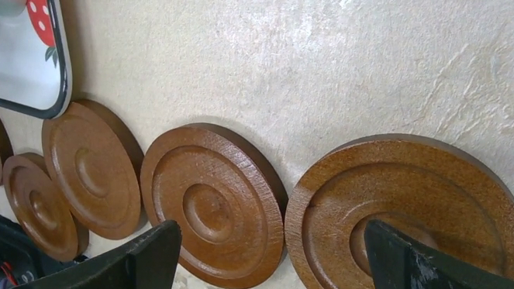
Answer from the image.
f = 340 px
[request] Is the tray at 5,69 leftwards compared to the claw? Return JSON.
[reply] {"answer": true}
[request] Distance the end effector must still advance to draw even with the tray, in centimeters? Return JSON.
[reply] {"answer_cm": 16}
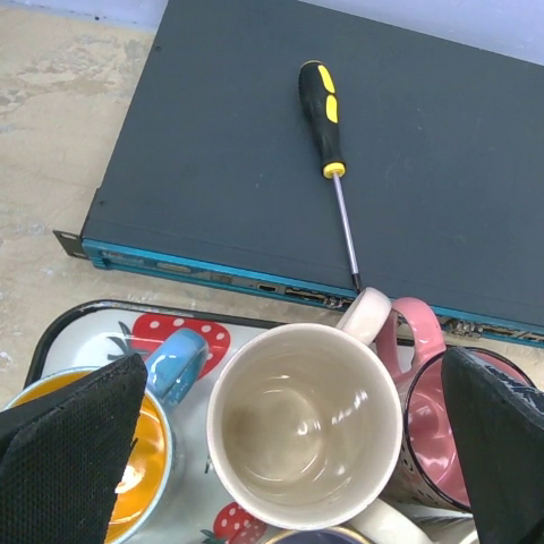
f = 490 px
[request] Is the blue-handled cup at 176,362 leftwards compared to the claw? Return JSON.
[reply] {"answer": true}
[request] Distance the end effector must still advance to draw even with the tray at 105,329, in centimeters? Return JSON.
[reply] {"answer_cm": 13}
